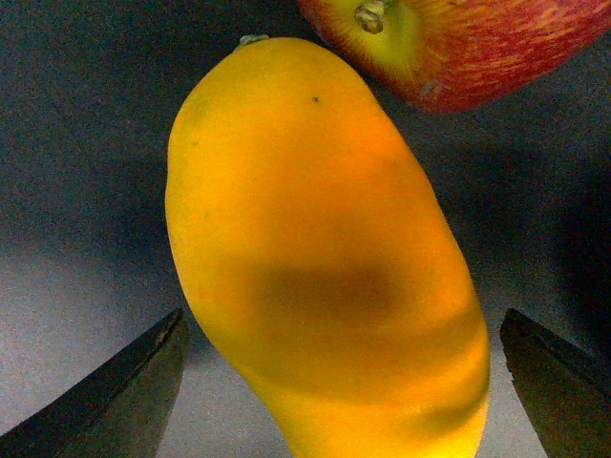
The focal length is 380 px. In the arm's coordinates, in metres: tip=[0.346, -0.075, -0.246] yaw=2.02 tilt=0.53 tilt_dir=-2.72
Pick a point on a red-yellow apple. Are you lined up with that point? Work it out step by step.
Red-yellow apple: at (468, 49)
Spot straight below the gripper: (335, 318)
Error right in the picture ≈ 0.019 m
Error up in the picture ≈ 0.056 m
Picture right, in the arm's axes = (cos(yaw), sin(yaw)) = (cos(2.02), sin(2.02)) = (-0.434, 0.901)
Picture up, in the arm's axes = (-sin(yaw), cos(yaw)) = (-0.901, -0.434)
Move = error right · picture right + error up · picture up = 0.019 · (-0.434, 0.901) + 0.056 · (-0.901, -0.434) = (-0.059, -0.007) m
Target = tip + move = (0.346, -0.075) + (-0.059, -0.007) = (0.287, -0.082) m
Length of the move = √((-0.059)² + (-0.007)²) = 0.059 m
Lined up (within 0.02 m)? 0.059 ≥ 0.02, so no
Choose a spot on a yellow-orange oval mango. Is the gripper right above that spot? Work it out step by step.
Yellow-orange oval mango: at (325, 239)
Spot straight below the gripper: (335, 318)
Error right in the picture ≈ -0.006 m
Error up in the picture ≈ 0.020 m
Picture right, in the arm's axes = (cos(yaw), sin(yaw)) = (cos(2.02), sin(2.02)) = (-0.434, 0.901)
Picture up, in the arm's axes = (-sin(yaw), cos(yaw)) = (-0.901, -0.434)
Move = error right · picture right + error up · picture up = -0.006 · (-0.434, 0.901) + 0.020 · (-0.901, -0.434) = (-0.015, -0.014) m
Target = tip + move = (0.346, -0.075) + (-0.015, -0.014) = (0.331, -0.089) m
Length of the move = √((-0.015)² + (-0.014)²) = 0.021 m
Lined up (within 0.02 m)? 0.021 ≥ 0.02, so no
